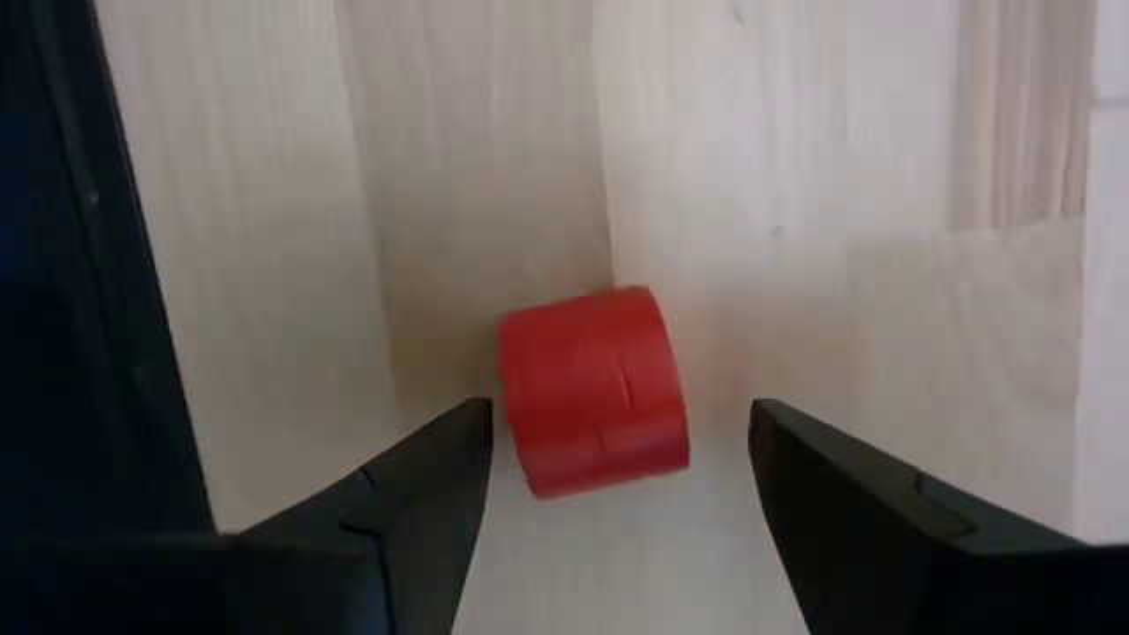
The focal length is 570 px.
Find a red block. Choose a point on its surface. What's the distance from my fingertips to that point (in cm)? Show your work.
Where the fingertips would meet: at (622, 417), depth ≈ 10.9 cm
Red block: at (590, 373), depth ≈ 9.5 cm
Ahead = object depth − fingertip depth = 9.5 − 10.9 = -1.4 cm
Right of the fingertips ≈ -0.7 cm
Down from the fingertips ≈ -1.0 cm
Straight-line distance = √(ahead² + right² + down²) = √((-1.4)² + (-0.7)² + (-1.0)²) = 1.9 cm
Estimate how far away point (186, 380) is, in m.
0.114
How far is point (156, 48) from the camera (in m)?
0.103
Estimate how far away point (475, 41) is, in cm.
10.3
